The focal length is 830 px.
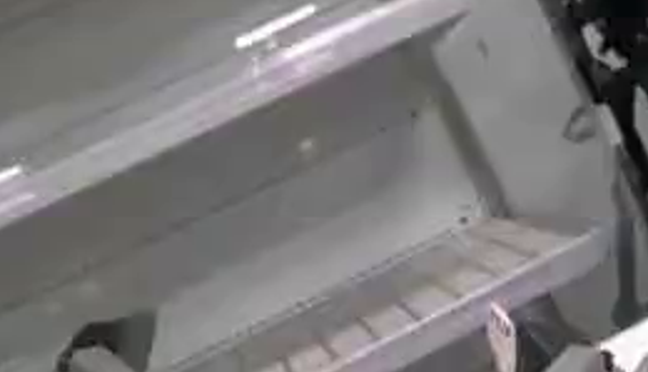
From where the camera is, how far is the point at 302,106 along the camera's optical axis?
53.91 inches

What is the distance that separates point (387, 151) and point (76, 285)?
55.5 centimetres

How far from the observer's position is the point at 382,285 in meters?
1.280

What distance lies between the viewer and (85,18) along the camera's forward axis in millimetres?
1331

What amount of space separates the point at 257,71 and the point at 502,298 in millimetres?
411

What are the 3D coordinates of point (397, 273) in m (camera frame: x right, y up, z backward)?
(0.114, -0.135, -1.320)

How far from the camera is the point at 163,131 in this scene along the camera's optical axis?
1029 millimetres

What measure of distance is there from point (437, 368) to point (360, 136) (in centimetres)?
39.9

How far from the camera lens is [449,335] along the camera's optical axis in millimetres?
1026

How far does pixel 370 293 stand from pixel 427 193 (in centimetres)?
22.3

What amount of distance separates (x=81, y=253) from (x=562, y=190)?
0.741 m

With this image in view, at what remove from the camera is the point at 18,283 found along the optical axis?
4.266ft

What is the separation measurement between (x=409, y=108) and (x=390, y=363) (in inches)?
20.32

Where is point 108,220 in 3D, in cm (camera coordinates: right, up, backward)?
(-35.0, -5.6, -132.2)

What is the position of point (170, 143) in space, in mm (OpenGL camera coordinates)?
(-194, 54, -1028)

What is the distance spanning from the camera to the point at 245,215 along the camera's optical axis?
135.7cm

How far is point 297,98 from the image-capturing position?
136.4 cm

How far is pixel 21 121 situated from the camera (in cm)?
131.3

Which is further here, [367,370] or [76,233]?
[76,233]

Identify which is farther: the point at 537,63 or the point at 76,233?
the point at 76,233
